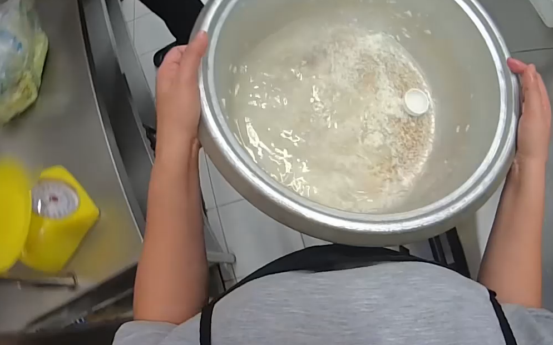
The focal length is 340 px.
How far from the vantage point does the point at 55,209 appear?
494mm

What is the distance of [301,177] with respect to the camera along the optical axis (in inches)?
17.53

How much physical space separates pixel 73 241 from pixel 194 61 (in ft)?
1.40

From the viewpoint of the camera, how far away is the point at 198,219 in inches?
13.03

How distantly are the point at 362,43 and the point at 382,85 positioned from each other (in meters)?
0.08

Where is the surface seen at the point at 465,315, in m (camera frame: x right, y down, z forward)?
(0.124, 0.095, 0.188)

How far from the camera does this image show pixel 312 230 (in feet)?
0.97

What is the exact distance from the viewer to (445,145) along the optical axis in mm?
452

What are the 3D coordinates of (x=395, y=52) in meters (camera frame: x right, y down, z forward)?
(0.189, -0.197, 0.504)

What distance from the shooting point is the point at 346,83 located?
48.1cm

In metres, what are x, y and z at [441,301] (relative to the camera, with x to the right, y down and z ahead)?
(0.111, 0.088, 0.202)

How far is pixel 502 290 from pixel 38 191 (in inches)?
28.46

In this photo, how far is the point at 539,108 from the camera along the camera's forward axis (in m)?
0.28

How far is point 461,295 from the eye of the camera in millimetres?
202

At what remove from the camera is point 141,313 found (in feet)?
1.02
